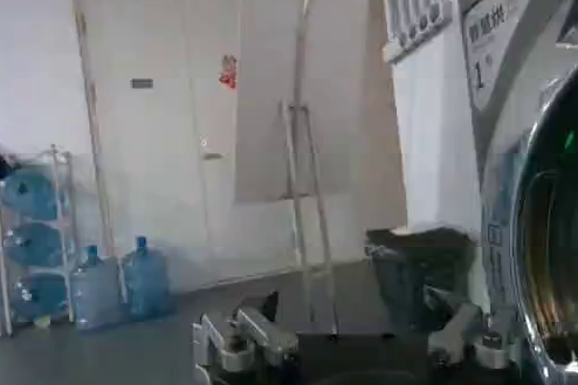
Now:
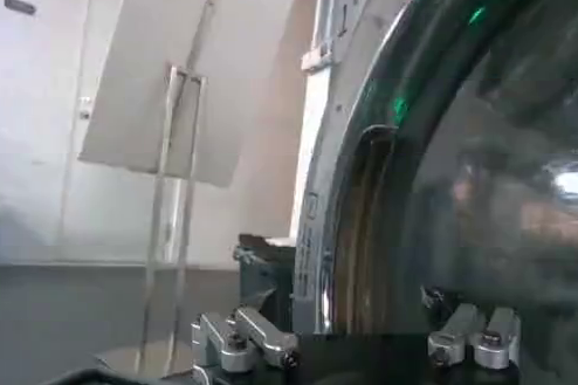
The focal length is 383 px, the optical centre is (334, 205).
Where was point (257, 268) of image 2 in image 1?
[392, 260]
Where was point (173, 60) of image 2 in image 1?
[283, 98]
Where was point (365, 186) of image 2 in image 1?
[540, 213]
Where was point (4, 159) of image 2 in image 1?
[160, 209]
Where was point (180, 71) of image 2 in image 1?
[290, 106]
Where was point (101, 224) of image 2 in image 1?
[241, 243]
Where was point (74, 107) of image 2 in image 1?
[197, 150]
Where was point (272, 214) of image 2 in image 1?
[386, 202]
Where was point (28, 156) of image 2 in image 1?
[175, 201]
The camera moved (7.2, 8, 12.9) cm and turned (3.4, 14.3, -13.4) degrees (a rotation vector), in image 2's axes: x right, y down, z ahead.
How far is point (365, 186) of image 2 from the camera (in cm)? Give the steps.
Match in image 1: (540, 213)
Lens distortion: small
Without the rotation = (540, 213) rotated by (-3.4, -14.3, 13.4) degrees = (422, 267)
Disparity in y = 267 - 186 = 81 px
Pixels from centre = 267 - 205 = 62 px
Depth = (focal length * move down - pixels from centre * move ahead) / disparity = (383 * 8 - 62 * 12.9) / 81 = (3064 - 799.8) / 81 = 2264.2 / 81 = 28.0 cm
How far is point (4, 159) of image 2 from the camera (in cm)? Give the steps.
Match in image 1: (160, 209)
Lens distortion: too large to triangulate
Estimated depth ~ 220.5 cm
